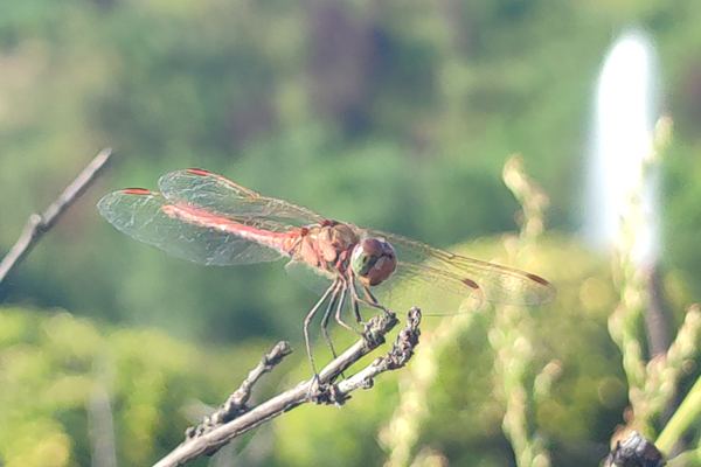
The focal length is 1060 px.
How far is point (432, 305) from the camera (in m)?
0.119
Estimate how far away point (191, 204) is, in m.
0.124
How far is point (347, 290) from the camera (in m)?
0.117
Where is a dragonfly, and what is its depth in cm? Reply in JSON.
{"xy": [307, 249], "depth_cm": 11.6}
